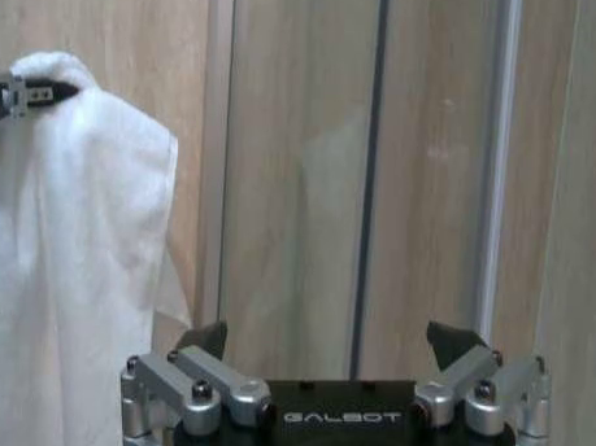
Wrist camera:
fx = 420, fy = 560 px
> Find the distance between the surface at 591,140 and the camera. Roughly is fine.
approximately 93 cm
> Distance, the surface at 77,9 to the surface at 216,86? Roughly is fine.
approximately 19 cm
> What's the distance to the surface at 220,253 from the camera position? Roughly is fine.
approximately 62 cm
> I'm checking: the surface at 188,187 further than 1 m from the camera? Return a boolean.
false
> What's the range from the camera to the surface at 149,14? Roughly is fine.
approximately 58 cm
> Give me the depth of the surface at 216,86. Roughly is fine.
approximately 61 cm
